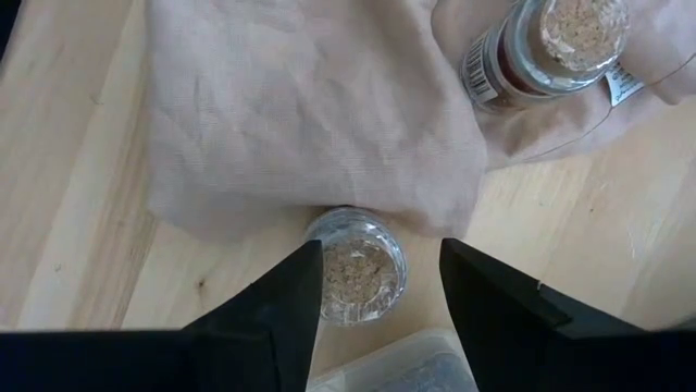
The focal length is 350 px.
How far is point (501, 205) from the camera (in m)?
0.175
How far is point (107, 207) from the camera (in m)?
0.168
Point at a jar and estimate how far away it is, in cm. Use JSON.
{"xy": [547, 52], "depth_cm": 11.4}
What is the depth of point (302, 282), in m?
0.078
